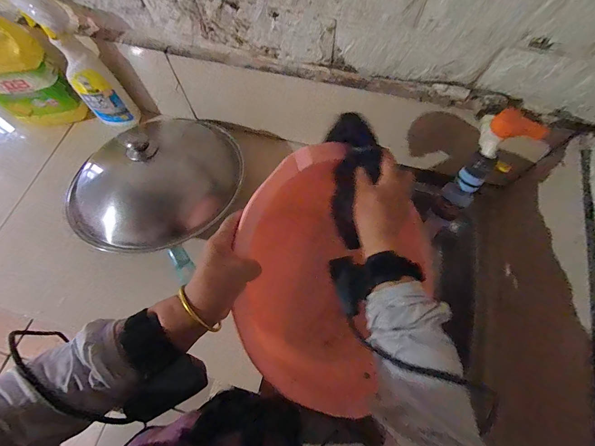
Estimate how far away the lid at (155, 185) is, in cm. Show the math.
Endpoints: (70, 185), (241, 185)
Actual size ~ 33.3 cm
Size in the image = 241 - 70 = 171 px
Focal length ~ 290 px
Distance from the camera = focal length * actual size / size in the image = 290 * 33.3 / 171 = 56.5 cm
